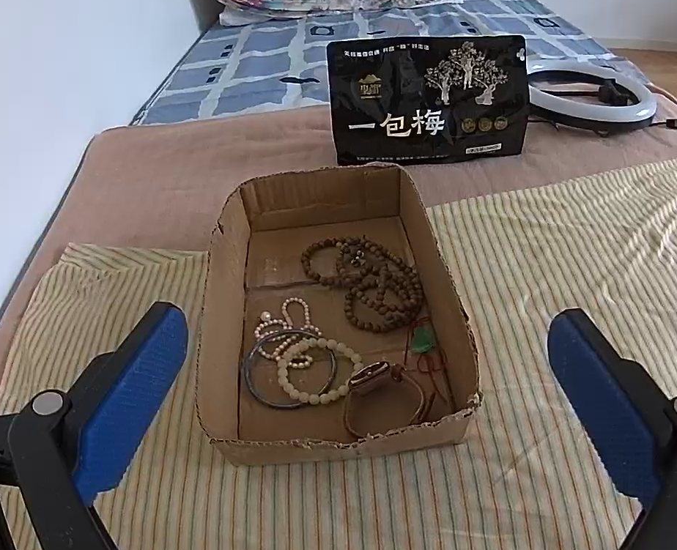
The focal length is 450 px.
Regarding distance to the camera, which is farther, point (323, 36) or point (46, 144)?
point (323, 36)

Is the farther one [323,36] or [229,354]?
[323,36]

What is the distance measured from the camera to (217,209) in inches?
19.73

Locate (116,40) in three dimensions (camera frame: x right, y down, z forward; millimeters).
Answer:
(-409, -397, 659)

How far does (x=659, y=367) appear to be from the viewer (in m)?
0.299

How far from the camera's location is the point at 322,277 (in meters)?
0.399

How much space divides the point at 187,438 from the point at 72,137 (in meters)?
0.491

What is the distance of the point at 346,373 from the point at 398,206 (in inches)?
7.38

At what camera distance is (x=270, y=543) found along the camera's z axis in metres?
0.260

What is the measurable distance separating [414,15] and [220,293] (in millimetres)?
997

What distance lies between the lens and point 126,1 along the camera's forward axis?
2.205 ft

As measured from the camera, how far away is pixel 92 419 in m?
0.072

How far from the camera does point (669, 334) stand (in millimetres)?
317

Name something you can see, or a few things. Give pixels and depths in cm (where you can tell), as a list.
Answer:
- shallow cardboard box (220, 250): 37.9 cm
- ring light (590, 97)
- watch (373, 376): 30.6 cm
- striped cloth (545, 250): 40.5 cm
- black snack bag (431, 100): 48.1 cm
- grey metal bangle (263, 392)

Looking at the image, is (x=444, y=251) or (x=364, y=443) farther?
(x=444, y=251)

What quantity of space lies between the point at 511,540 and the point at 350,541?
0.335 feet

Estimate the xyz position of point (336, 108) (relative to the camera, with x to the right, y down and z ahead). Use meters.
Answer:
(-0.003, -0.186, 0.482)

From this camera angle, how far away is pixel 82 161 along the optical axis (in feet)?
1.941
